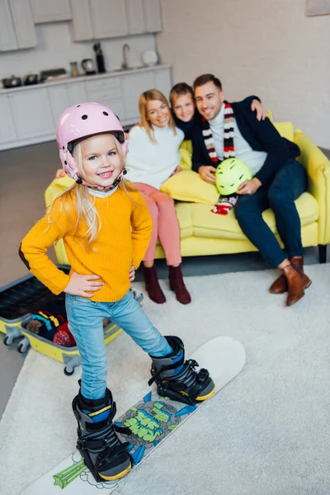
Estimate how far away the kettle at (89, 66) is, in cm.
664.8
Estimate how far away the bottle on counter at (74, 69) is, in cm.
660.4
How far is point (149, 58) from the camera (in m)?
6.926
